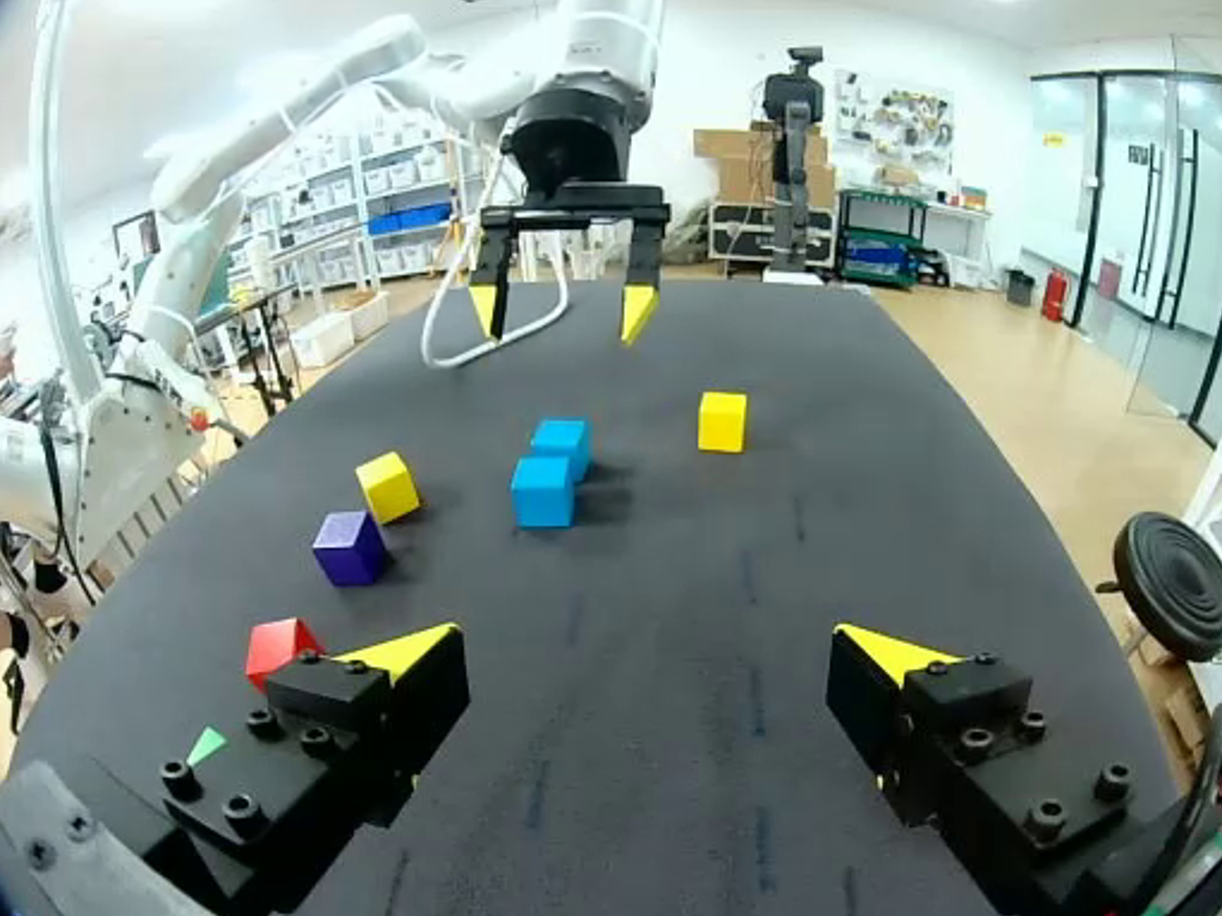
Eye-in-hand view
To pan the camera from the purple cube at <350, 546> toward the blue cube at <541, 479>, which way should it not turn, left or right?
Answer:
Left.
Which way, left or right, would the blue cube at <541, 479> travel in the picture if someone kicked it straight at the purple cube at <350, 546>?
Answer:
Left.
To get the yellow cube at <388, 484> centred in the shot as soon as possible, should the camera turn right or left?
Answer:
Left.
